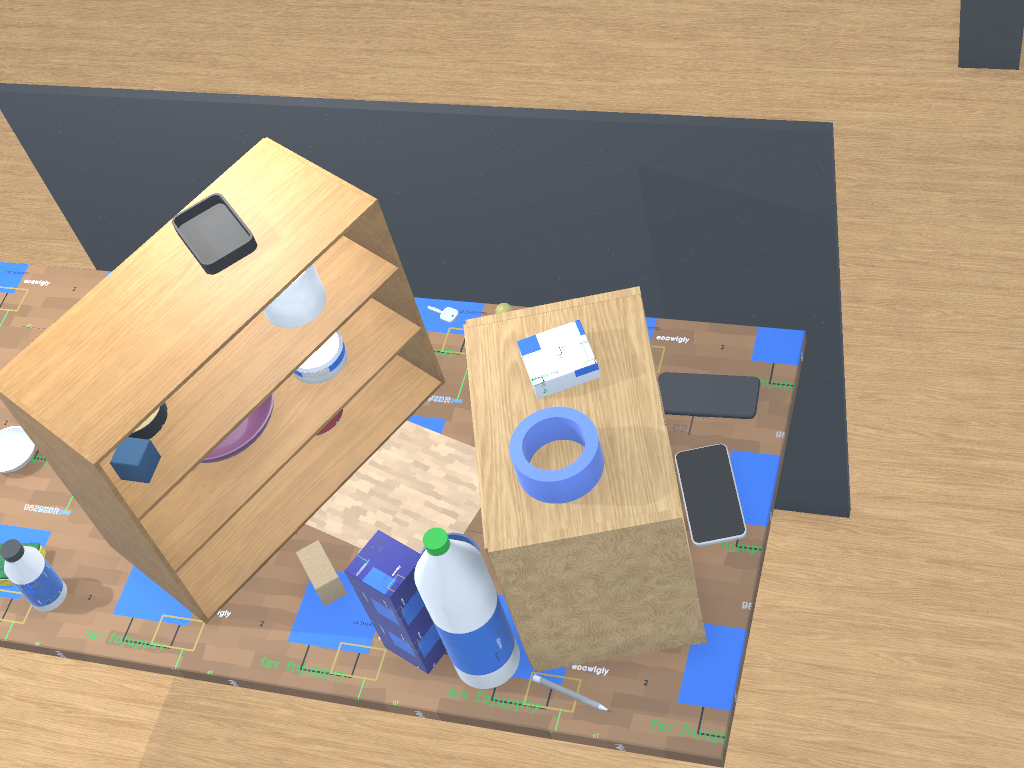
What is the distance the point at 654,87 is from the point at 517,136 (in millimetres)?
1561

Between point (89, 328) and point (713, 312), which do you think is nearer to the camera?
point (89, 328)

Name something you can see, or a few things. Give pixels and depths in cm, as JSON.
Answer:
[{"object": "pen", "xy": [569, 692], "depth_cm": 211.2}, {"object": "phone", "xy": [710, 495], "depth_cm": 224.8}]

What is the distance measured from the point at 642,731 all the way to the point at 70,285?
1.276 meters

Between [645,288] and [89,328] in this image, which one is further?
[645,288]

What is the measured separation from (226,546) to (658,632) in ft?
2.157

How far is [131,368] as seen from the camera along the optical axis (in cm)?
205.0

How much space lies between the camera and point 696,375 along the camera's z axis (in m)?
2.373

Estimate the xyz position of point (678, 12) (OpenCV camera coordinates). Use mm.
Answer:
(426, -951, 4189)

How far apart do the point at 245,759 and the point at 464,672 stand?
3.886 ft

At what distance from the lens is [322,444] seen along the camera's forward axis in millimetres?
2430

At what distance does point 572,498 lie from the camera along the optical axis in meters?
1.921

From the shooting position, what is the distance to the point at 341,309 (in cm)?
222.2

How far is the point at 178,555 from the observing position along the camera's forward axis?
2.195m

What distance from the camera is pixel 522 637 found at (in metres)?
2.072

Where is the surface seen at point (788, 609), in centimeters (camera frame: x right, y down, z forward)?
(52.9, 43.1, 313.0)

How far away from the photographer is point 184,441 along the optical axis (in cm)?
213.7

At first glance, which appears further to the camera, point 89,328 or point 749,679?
point 749,679
